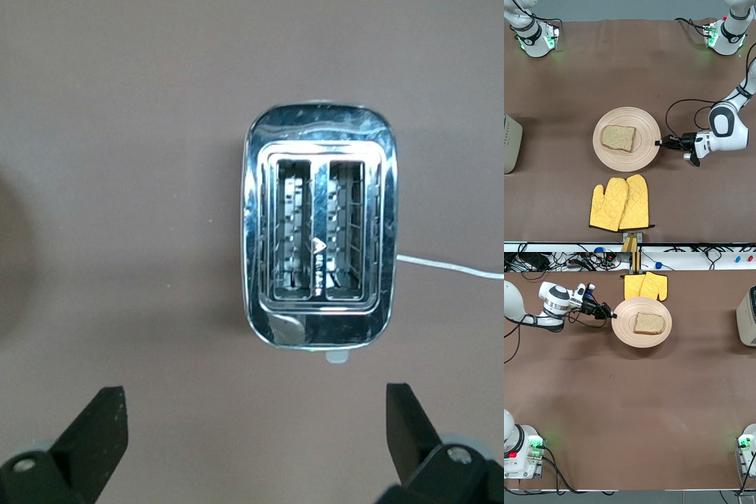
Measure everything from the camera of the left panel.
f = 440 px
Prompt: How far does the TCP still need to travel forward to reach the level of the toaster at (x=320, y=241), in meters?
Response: That'd be 0.278 meters.

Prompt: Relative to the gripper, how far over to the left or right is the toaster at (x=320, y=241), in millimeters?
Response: Estimate: 48 millimeters to the right.

